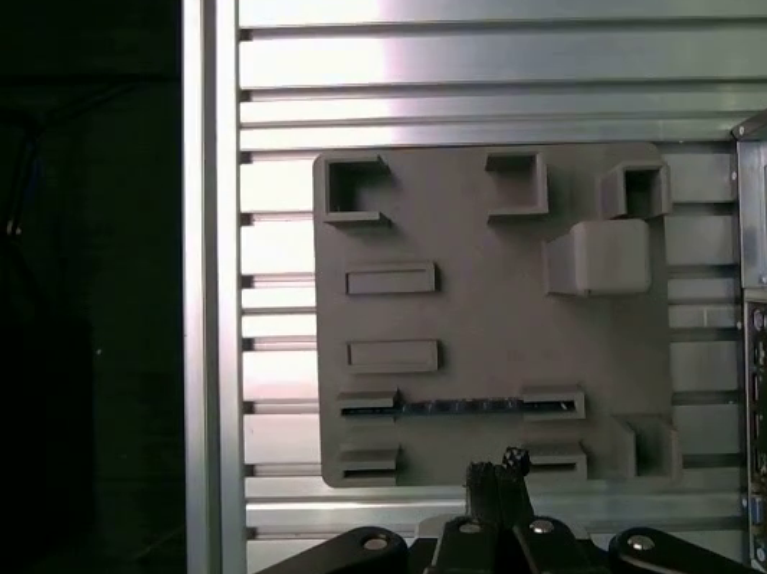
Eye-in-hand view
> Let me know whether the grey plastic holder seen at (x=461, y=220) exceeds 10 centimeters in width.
Yes.
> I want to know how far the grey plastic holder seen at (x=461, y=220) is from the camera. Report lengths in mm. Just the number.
354
